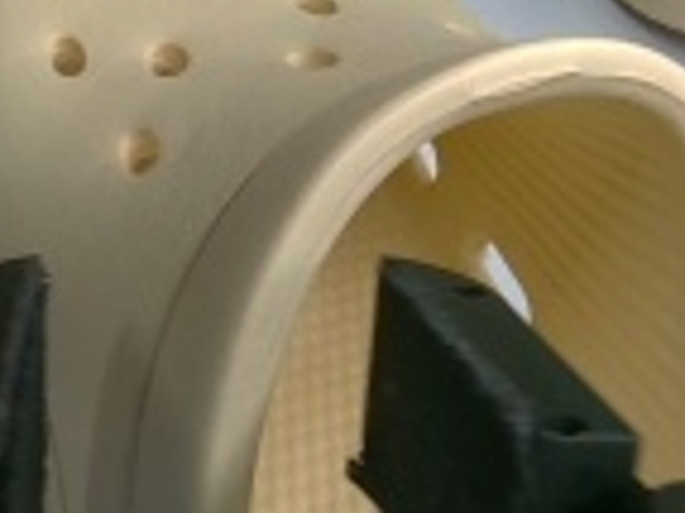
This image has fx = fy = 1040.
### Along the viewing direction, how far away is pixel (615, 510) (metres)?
0.078 metres

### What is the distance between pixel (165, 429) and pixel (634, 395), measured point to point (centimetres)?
10.9 centimetres

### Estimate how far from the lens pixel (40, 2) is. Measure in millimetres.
160 millimetres

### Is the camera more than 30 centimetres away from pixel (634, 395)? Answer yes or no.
no

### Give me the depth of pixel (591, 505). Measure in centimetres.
7.8 centimetres

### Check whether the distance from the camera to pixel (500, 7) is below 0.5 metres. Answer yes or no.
yes

